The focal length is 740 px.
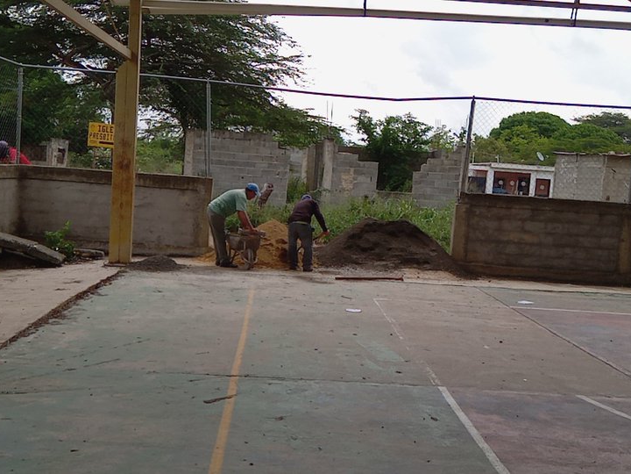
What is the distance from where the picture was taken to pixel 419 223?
1700 cm

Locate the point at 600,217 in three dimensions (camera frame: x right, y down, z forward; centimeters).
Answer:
(572, -40, 1491)

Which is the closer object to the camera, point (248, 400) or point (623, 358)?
point (248, 400)

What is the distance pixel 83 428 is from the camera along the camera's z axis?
4793mm

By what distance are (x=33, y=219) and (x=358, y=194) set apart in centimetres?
845

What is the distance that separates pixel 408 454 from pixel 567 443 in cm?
121

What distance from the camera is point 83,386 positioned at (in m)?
5.73

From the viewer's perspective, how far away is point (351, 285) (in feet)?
40.8

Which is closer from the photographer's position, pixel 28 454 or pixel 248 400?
pixel 28 454

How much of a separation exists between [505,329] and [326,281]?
13.5ft

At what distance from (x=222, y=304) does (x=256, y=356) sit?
9.45 ft

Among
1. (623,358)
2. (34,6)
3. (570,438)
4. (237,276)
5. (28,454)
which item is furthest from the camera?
(34,6)

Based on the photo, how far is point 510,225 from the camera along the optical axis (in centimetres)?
1483

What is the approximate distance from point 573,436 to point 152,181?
11.1m

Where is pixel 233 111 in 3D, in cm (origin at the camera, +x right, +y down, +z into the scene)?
(-269, -410, 2428)

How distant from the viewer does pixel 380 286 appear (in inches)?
494

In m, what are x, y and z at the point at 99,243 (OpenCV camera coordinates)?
(-4.35, 0.13, 14.84)

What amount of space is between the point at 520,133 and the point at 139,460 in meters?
58.2

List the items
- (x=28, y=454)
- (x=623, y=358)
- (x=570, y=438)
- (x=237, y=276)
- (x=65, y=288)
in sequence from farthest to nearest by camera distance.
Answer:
(x=237, y=276) → (x=65, y=288) → (x=623, y=358) → (x=570, y=438) → (x=28, y=454)

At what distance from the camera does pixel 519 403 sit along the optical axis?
604 centimetres

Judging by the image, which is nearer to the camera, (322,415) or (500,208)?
(322,415)

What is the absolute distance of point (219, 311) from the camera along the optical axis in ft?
30.2

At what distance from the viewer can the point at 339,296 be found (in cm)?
1112
